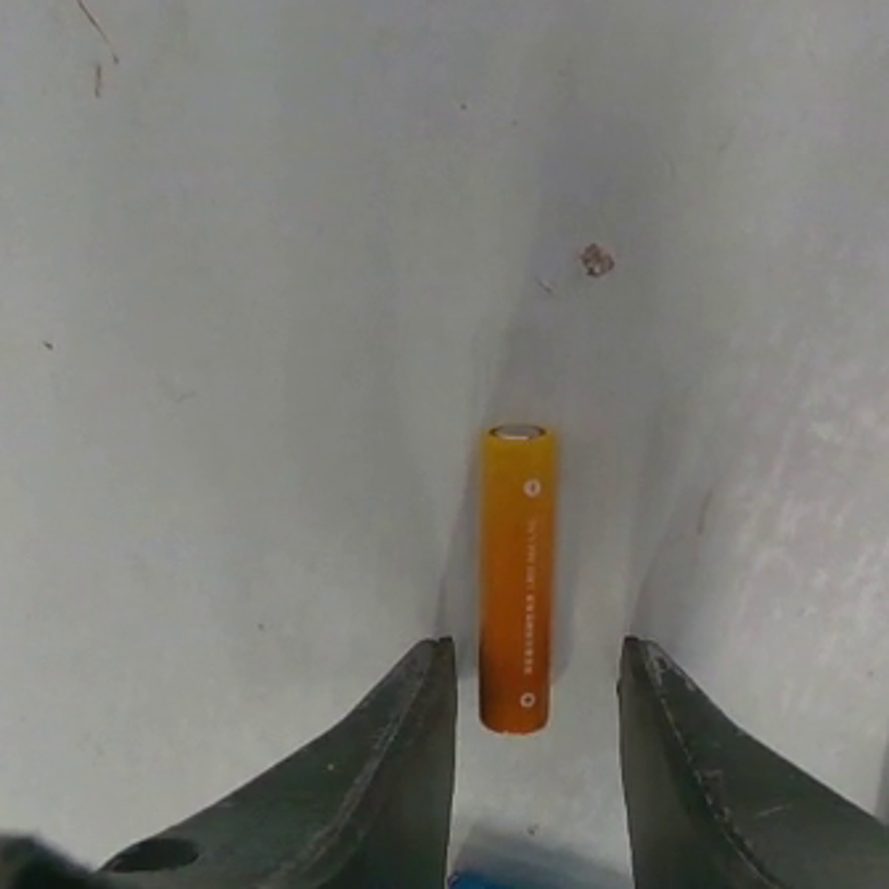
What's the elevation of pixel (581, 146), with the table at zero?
around 0.0cm

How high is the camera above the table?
around 13.7cm

